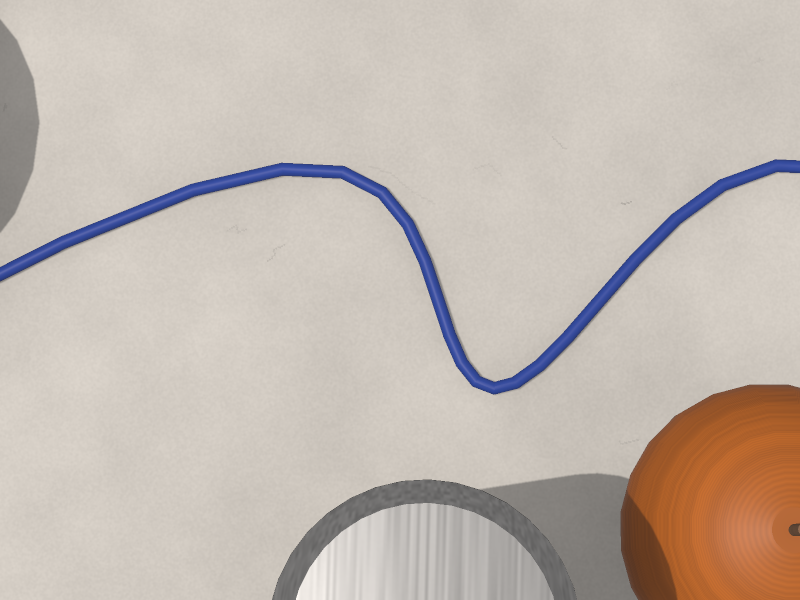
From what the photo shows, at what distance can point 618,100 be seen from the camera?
48.3 cm

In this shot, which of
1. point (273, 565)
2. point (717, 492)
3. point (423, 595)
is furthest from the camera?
point (273, 565)

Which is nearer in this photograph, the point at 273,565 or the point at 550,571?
the point at 550,571

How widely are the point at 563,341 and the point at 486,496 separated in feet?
0.445

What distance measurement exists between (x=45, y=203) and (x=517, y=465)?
0.420 feet

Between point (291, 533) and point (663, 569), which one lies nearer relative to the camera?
point (663, 569)

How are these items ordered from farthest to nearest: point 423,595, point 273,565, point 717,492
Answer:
1. point 273,565
2. point 717,492
3. point 423,595

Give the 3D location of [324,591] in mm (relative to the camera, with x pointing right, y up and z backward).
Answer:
(-13, -48, -336)

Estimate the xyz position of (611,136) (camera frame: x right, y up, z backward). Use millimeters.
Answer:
(50, 39, -482)

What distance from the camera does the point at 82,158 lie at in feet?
1.580

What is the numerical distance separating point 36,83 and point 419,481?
0.187m

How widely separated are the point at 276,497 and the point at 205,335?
0.042 m

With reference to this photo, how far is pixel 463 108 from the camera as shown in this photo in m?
0.483

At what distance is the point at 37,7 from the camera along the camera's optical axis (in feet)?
1.595

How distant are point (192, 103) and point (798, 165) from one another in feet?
0.475

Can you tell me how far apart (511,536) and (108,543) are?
160 mm

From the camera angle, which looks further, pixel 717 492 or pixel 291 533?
pixel 291 533

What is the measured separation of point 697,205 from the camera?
0.477m

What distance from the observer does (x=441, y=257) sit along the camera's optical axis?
18.83 inches

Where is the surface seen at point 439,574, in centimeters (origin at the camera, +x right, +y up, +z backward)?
(0.7, -4.6, -33.6)

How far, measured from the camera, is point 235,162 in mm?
481

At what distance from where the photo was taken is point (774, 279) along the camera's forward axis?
477 millimetres

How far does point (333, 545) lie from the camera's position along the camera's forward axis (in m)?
0.337
